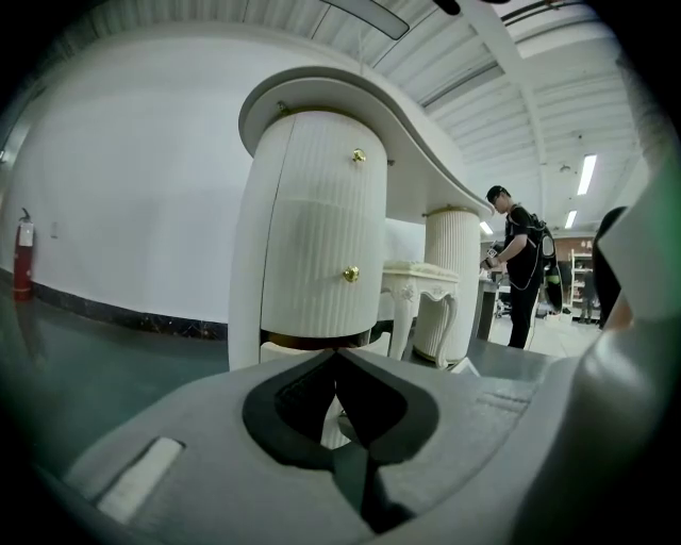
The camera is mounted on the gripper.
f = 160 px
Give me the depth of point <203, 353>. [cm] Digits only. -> 46.5
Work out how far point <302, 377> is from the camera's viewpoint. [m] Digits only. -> 0.067
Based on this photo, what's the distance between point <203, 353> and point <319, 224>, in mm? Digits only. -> 662
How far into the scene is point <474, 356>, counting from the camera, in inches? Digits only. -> 26.4
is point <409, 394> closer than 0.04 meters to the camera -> no
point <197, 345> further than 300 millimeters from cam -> yes
